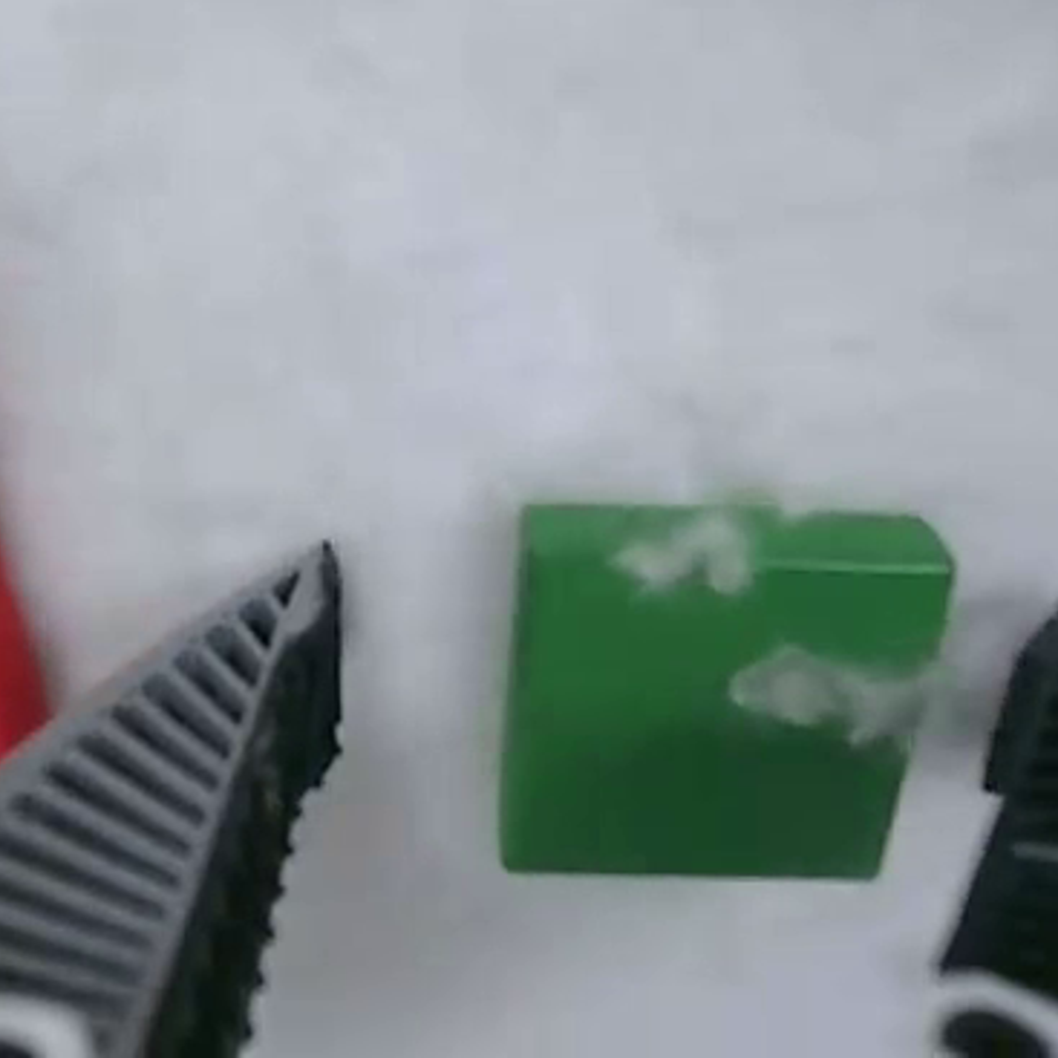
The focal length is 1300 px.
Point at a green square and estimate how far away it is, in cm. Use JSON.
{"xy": [719, 690], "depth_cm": 11.1}
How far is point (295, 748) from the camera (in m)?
0.106
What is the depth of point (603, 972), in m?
0.137
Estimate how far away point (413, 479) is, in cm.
11.4
